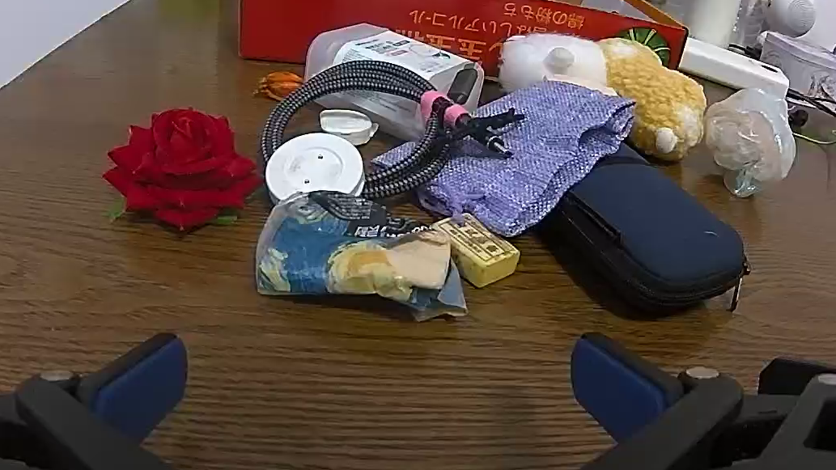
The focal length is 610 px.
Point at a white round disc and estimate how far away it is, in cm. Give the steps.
Location: (314, 167)
Endpoints: (264, 170), (361, 159)
Size in the image = √((361 − 264)² + (170 − 159)²) = 98 px
Actual size ≈ 4.1 cm
Distance = focal length × actual size ÷ size in the image = 610 × 4.1 ÷ 98 = 25.5 cm
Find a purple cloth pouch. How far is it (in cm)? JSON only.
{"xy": [516, 158], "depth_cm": 25.5}
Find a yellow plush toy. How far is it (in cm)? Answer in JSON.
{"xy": [654, 102], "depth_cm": 33.4}
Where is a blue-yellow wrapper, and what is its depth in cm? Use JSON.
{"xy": [346, 264], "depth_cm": 19.8}
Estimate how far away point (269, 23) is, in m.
0.41
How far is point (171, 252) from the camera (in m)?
0.22
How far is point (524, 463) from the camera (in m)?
0.16
